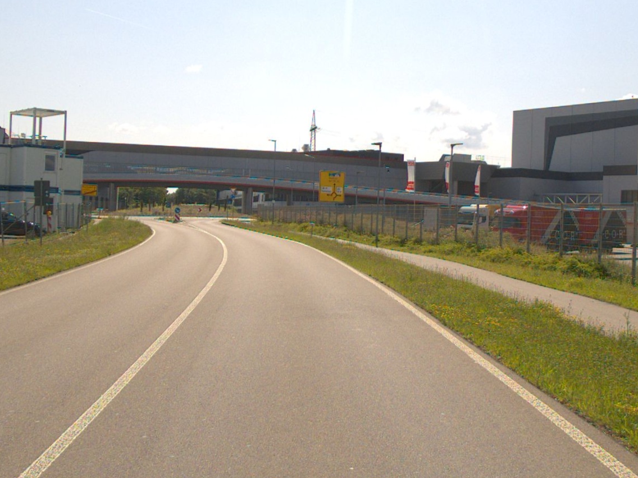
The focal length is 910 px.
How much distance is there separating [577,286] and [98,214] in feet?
129

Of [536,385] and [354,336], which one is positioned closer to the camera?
[536,385]

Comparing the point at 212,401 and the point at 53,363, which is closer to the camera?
the point at 212,401

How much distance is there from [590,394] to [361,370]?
2210mm

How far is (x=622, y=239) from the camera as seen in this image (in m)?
24.1

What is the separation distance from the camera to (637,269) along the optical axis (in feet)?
80.1

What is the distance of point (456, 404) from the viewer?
7404 millimetres

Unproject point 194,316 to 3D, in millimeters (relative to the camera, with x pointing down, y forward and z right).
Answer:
(1080, 13284, -1820)

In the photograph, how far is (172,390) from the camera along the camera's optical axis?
7.85 m

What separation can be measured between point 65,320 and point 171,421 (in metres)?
6.53

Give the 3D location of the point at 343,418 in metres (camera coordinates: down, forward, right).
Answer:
(1.26, 6.70, 0.18)

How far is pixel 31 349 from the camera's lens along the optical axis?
1027 cm

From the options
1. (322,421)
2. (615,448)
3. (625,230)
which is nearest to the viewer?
(615,448)

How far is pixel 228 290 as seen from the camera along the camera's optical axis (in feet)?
57.6

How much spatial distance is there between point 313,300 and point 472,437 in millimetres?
9381

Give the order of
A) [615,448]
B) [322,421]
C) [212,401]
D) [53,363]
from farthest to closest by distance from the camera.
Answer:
[53,363] → [212,401] → [322,421] → [615,448]

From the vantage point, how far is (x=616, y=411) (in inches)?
276

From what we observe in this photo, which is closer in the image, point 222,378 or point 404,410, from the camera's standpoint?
point 404,410

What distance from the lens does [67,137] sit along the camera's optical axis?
67021 mm

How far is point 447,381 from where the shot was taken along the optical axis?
8496mm

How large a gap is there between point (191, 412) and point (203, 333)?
4.59 metres

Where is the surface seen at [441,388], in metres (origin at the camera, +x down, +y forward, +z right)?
(1.27, 8.08, 1.09)

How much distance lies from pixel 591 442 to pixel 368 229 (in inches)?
1874
